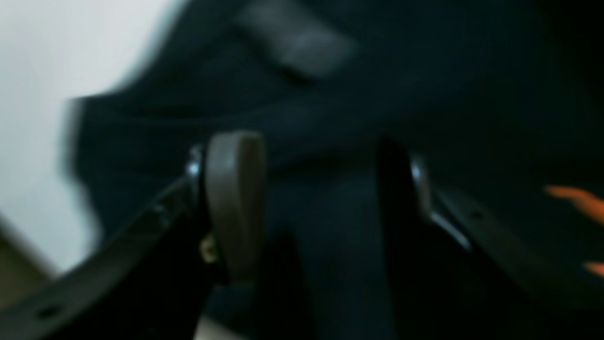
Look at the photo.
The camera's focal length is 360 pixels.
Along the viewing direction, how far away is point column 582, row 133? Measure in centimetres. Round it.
I'd say 15 centimetres.
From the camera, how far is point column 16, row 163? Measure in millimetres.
It's about 200 millimetres away.
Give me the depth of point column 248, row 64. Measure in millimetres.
It's 184 millimetres away.
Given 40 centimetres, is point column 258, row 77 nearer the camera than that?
Yes
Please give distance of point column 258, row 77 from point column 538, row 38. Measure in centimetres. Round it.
13 centimetres
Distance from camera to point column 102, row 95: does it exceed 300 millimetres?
No
